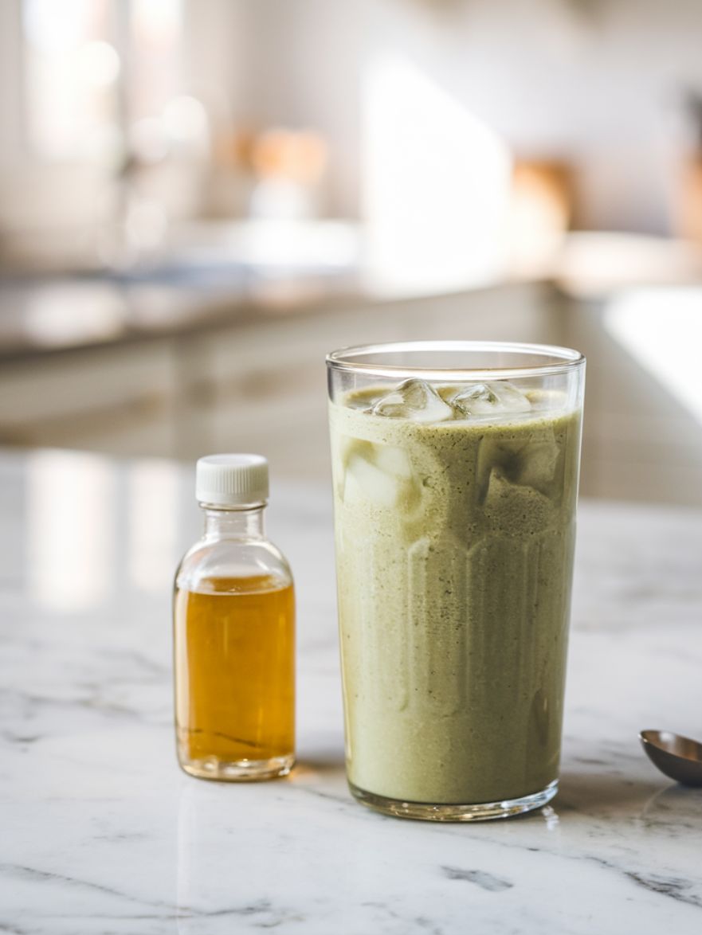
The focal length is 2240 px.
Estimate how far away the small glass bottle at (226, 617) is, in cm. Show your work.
Opposite edges: (234, 454), (232, 781)
Actual size ≈ 10.5 cm
Size in the image = √((234 - 232)² + (781 - 454)²) = 327 px
Distance from the camera = focal length × actual size / size in the image = 2240 × 10.5 / 327 = 71.9 cm
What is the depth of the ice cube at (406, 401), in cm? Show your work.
Opposite edges: (371, 403), (454, 416)
Actual size ≈ 2.5 cm
Size in the image = √((454 - 371)² + (416 - 403)²) = 84 px
Distance from the camera = focal length × actual size / size in the image = 2240 × 2.5 / 84 = 66.7 cm
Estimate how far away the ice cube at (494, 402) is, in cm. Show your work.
Opposite edges: (449, 402), (526, 396)
Actual size ≈ 2.3 cm
Size in the image = √((526 - 449)² + (402 - 396)²) = 77 px
Distance from the camera = focal length × actual size / size in the image = 2240 × 2.3 / 77 = 66.9 cm
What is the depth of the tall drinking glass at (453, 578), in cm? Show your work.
Opposite edges: (453, 340), (453, 819)
Actual size ≈ 14.3 cm
Size in the image = 819 - 340 = 479 px
Distance from the camera = focal length × actual size / size in the image = 2240 × 14.3 / 479 = 66.9 cm
